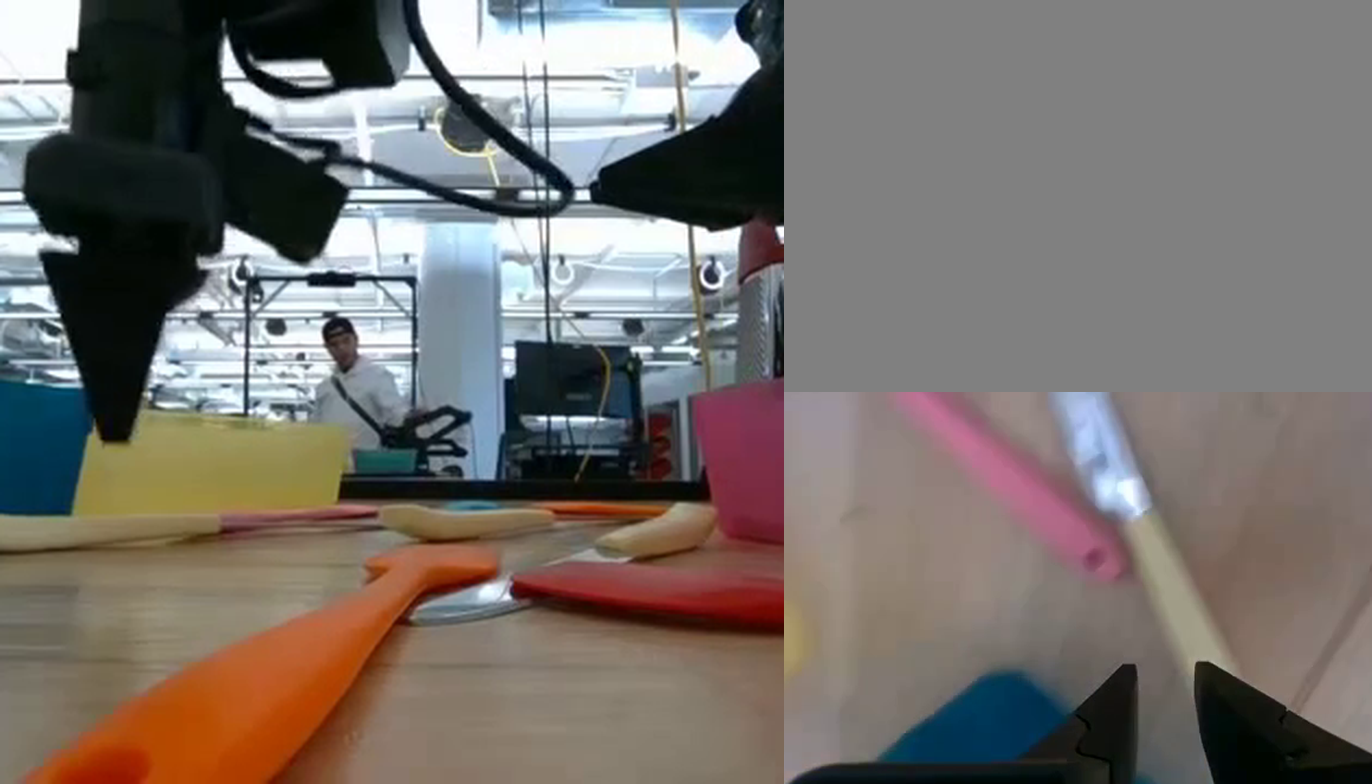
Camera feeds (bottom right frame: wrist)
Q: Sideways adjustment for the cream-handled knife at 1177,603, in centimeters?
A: 0.9 centimetres right
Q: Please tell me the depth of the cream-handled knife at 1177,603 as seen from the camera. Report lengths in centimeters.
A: 14.4 centimetres
